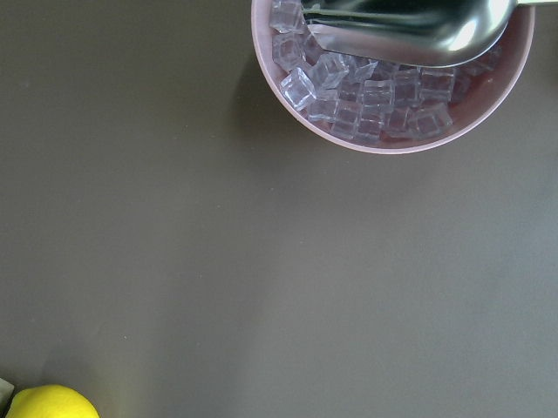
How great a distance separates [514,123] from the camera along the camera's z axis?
375 mm

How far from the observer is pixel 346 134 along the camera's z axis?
0.328 m

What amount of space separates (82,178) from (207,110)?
0.457 ft

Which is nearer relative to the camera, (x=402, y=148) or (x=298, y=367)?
(x=402, y=148)

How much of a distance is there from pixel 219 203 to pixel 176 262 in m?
0.071

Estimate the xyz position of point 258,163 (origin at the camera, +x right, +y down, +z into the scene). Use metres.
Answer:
(-0.021, -0.043, 0.386)

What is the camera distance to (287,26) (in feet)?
1.062

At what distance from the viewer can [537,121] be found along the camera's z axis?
14.74 inches

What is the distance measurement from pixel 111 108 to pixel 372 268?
296 millimetres

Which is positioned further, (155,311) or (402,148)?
(155,311)

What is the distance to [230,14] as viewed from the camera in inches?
15.32

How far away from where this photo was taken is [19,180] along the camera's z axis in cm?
39.8

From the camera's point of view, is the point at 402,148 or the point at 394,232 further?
the point at 394,232

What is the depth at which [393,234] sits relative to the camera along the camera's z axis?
0.380m

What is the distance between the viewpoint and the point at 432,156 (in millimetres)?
379

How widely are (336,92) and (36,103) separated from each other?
29.5cm

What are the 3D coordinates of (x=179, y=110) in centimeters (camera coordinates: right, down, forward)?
(-9.8, -9.5, 39.0)

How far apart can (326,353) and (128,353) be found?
0.628 ft

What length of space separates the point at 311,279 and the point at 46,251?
261mm

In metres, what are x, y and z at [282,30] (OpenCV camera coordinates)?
(0.002, -0.143, 0.325)

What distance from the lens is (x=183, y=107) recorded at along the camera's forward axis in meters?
0.390
